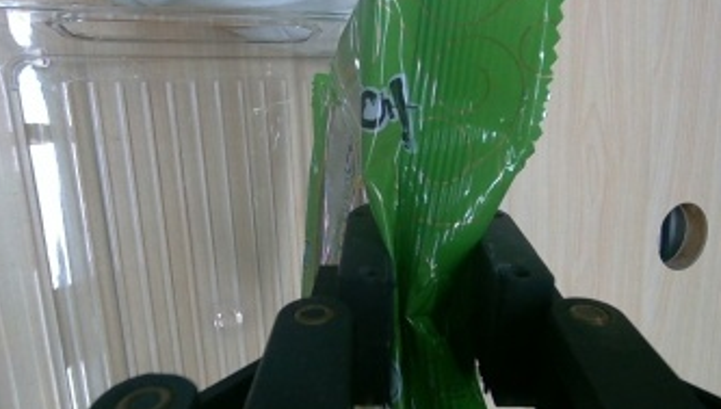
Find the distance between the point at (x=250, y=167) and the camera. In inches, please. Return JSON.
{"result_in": 9.2}
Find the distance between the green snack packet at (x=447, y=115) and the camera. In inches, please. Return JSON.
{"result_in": 3.1}
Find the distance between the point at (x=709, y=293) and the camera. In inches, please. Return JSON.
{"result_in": 13.4}
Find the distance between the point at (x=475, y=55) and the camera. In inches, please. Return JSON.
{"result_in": 3.0}
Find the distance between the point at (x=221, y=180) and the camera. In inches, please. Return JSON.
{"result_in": 9.1}
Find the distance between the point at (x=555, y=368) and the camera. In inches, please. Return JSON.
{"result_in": 2.7}
